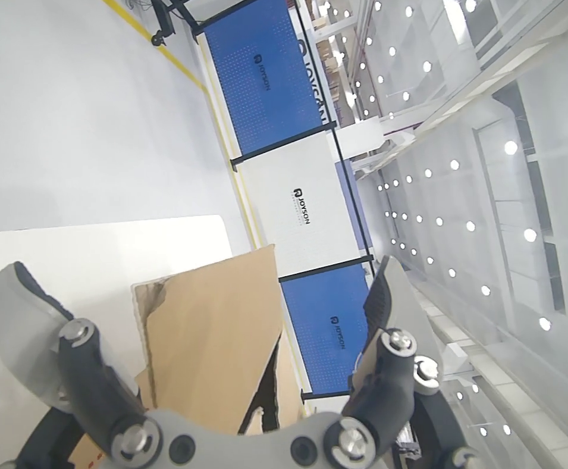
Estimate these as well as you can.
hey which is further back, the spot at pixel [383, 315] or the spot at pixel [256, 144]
spot at pixel [256, 144]
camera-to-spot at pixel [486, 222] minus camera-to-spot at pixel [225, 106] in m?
2.77
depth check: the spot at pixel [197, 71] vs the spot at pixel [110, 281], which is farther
spot at pixel [197, 71]
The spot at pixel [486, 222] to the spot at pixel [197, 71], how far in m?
5.73
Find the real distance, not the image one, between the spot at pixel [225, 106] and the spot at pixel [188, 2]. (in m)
1.01
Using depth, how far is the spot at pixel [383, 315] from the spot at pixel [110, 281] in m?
0.31
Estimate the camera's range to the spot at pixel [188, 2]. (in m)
2.70
